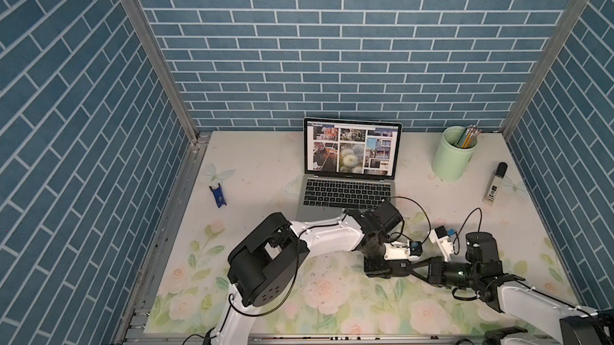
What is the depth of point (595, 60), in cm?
84.4
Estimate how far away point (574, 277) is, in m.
0.93
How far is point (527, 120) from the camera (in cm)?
114.4
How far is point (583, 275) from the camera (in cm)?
89.3
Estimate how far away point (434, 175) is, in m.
1.12
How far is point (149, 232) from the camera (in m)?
0.98
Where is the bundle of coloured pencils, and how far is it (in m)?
(468, 138), 1.005 m
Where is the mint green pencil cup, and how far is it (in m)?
(451, 162), 1.055 m
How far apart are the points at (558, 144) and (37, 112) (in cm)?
127.9
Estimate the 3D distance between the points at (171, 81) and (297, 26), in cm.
46.2
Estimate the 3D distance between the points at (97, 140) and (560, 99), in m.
1.25
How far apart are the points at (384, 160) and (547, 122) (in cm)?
52.7
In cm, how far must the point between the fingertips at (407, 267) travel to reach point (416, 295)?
8.1
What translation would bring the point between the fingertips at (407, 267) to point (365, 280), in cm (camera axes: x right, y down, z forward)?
-10.5, 4.4, 3.3
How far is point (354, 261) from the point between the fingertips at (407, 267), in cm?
15.2
